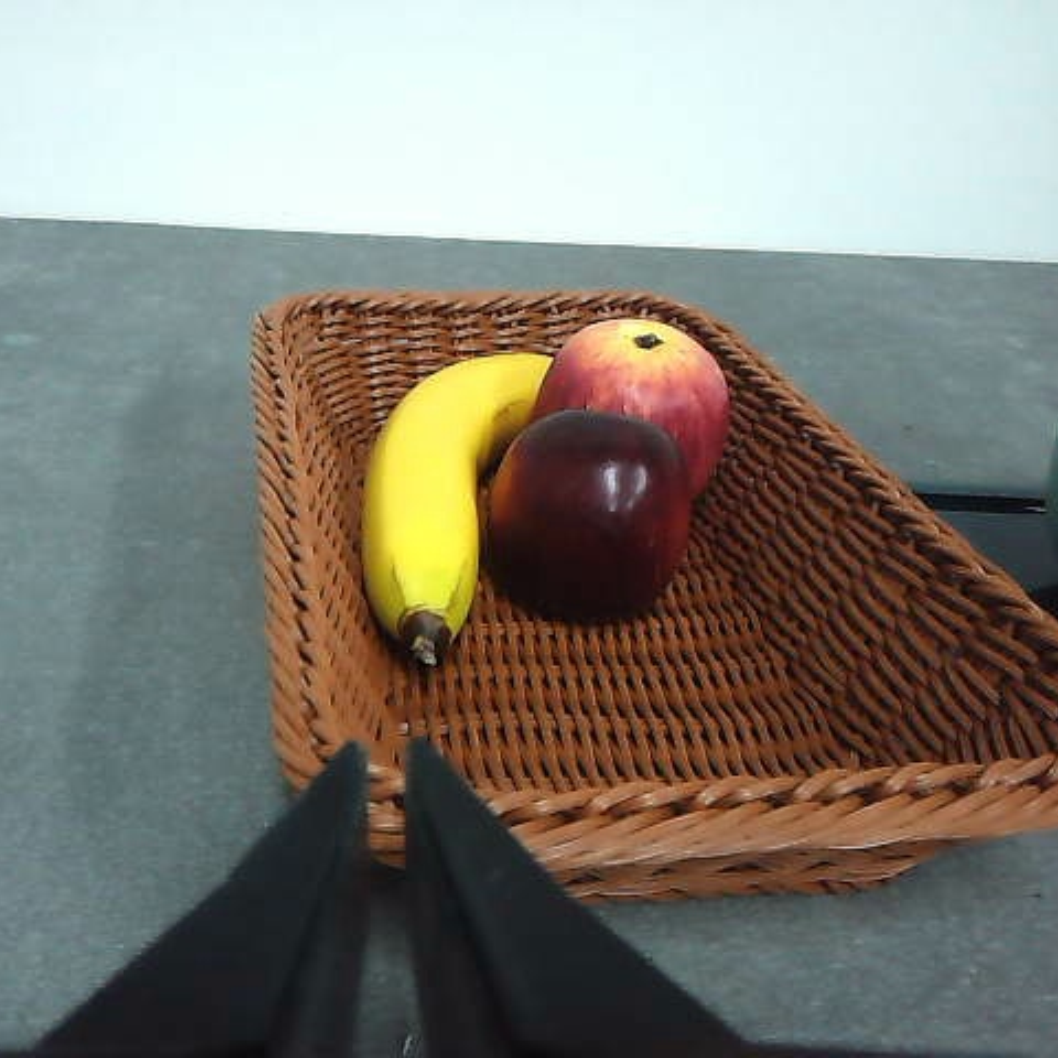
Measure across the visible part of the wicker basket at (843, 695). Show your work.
Actual size ≈ 19.3 cm
Edges: (267, 594), (1023, 594)
Size in pixels = 1023 - 267 = 756 px
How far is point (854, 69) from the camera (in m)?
0.658
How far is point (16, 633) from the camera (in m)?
0.318
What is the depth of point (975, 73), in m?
0.662
